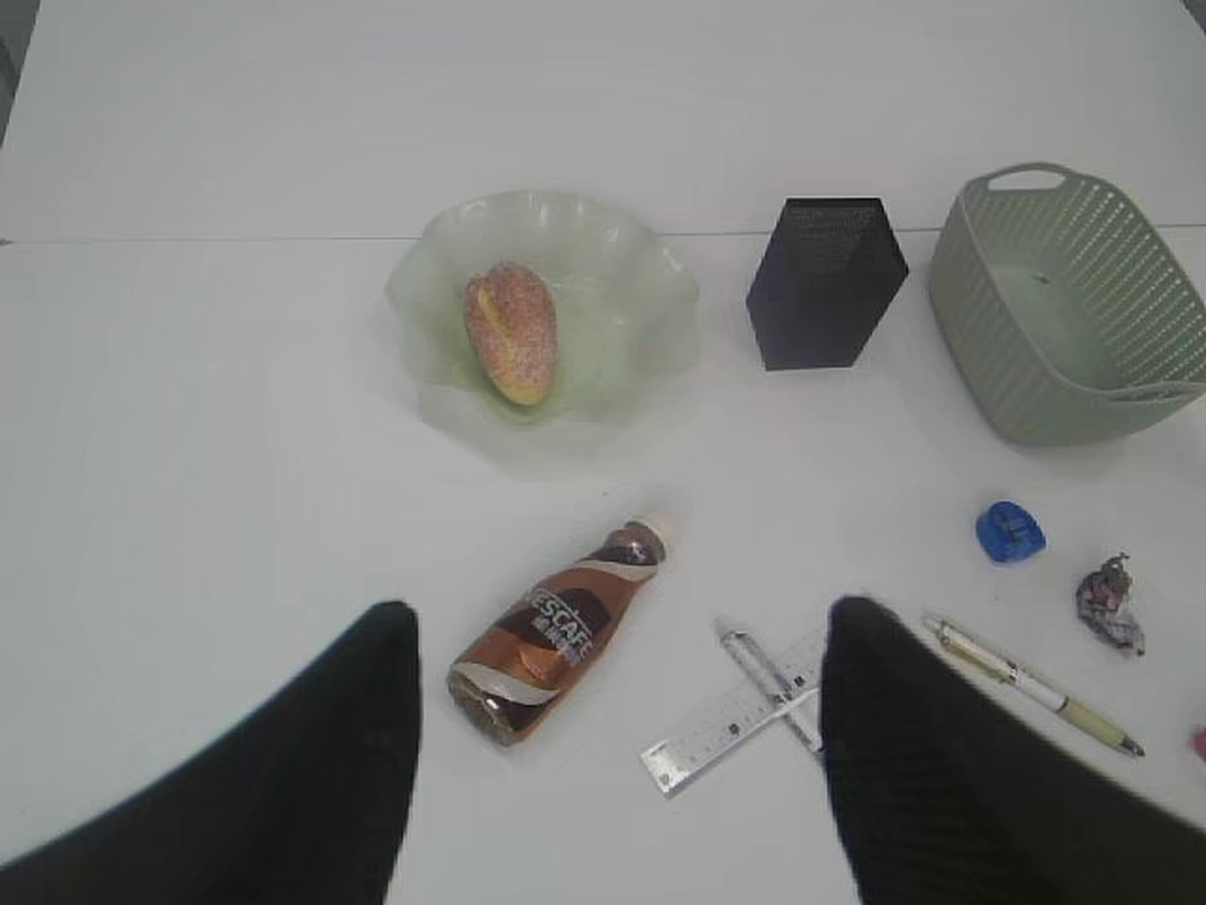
Given the location of the ruler at <743, 711>, what camera-frame translation (left/right, up/down, forward/back) would bring the bottle at <534, 655> to it? Answer in cm. Count right and down and forward as positive.
(12.1, 4.7, 5.5)

Based on the photo, is the bottle too wide to grip with fingers that open to 3.5 cm? Write 1 for yes and 0 for no.
1

